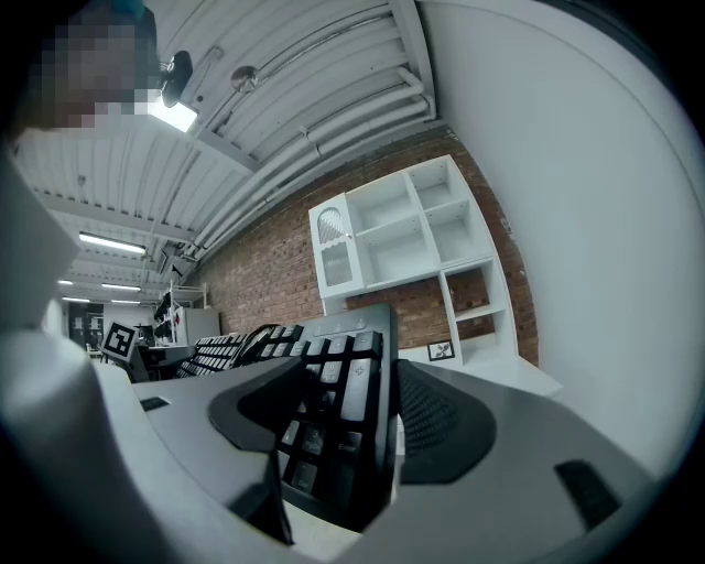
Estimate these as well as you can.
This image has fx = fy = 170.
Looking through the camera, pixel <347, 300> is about 50.6 in away.
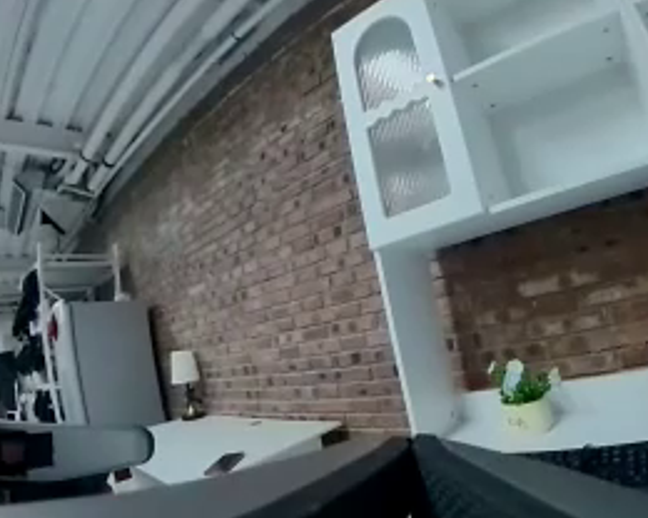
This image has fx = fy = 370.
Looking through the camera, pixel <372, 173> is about 35.0 in away.
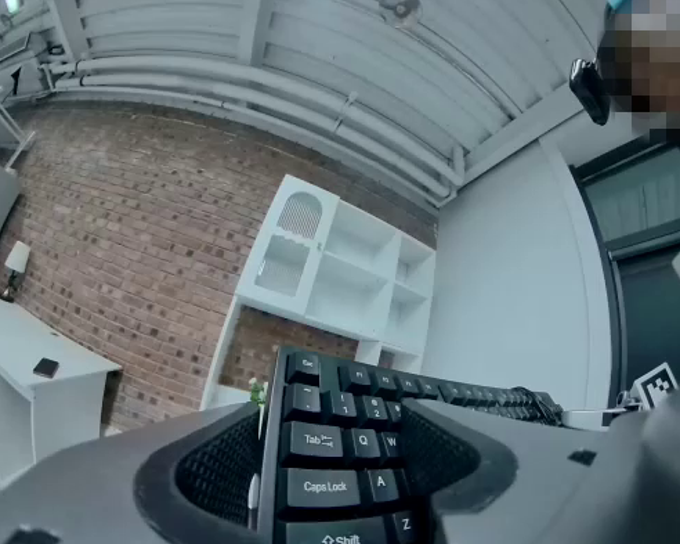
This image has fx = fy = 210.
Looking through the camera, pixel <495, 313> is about 41.5 in away.
